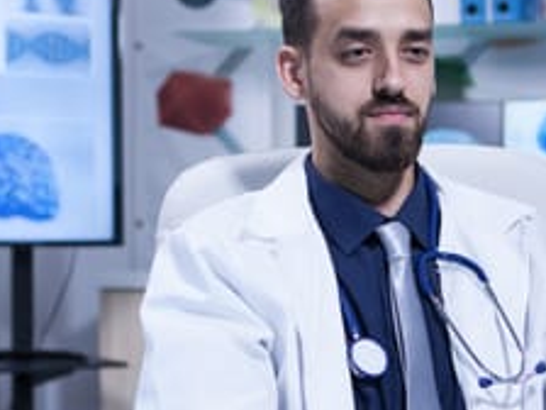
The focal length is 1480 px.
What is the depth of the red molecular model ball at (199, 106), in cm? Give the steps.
Endpoints: (156, 102), (232, 102)
Physical size ≈ 20.2 cm
Size in pixels = 232 - 156 = 76 px
Depth = focal length × physical size / size in pixels = 1480 × 20.2 / 76 = 393.4 cm
